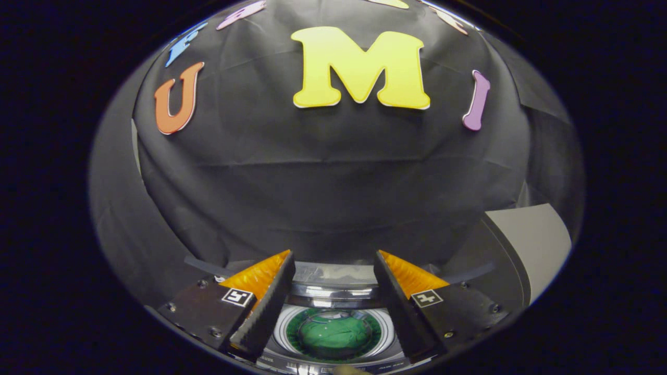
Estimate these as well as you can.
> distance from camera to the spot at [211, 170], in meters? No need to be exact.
0.45 m
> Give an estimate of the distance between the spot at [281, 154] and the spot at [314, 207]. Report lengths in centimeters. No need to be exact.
23 cm
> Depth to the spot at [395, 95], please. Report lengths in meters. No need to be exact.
0.35 m
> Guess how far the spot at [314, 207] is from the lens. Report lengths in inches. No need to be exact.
22 in
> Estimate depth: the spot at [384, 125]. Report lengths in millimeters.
414 mm
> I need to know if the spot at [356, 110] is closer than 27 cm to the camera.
No
